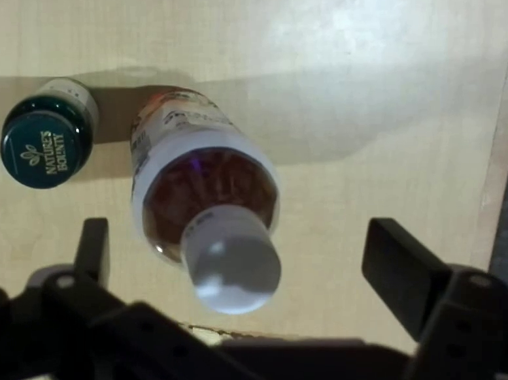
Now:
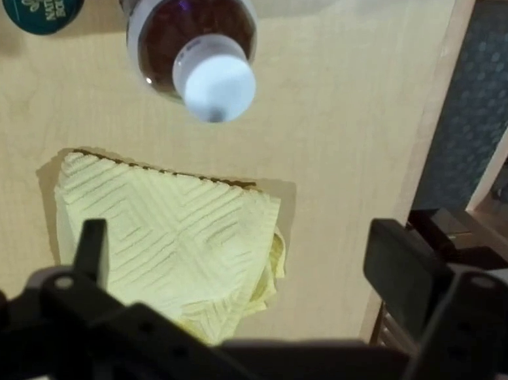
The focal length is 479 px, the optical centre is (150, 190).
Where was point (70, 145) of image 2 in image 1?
hidden
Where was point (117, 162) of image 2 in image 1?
hidden
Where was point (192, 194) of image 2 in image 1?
hidden
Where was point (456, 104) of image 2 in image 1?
[495, 243]
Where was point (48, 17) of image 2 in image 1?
[48, 171]
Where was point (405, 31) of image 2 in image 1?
[439, 179]
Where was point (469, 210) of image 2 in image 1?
out of view
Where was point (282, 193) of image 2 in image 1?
hidden
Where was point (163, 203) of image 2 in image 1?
hidden
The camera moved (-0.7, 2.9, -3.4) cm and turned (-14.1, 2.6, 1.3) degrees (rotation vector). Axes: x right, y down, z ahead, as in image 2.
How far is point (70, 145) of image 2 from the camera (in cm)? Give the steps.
In image 1: hidden, so can't triangulate
Depth by eye ≈ 43.3 cm
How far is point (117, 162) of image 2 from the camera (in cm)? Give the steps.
In image 1: hidden, so can't triangulate
Depth by eye ≈ 44.7 cm
